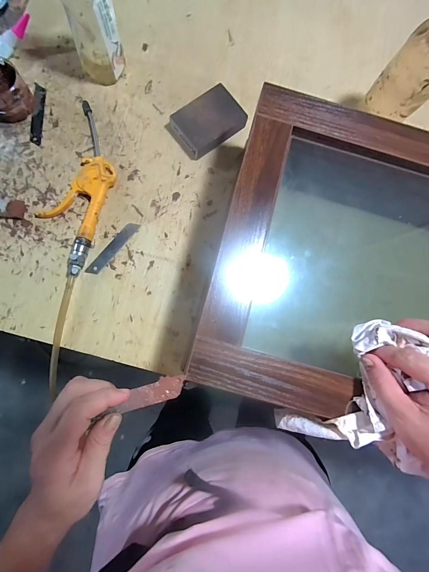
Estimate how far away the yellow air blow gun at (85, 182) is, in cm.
41.1
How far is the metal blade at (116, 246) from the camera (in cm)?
41.6
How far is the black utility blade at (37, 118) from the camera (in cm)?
43.3
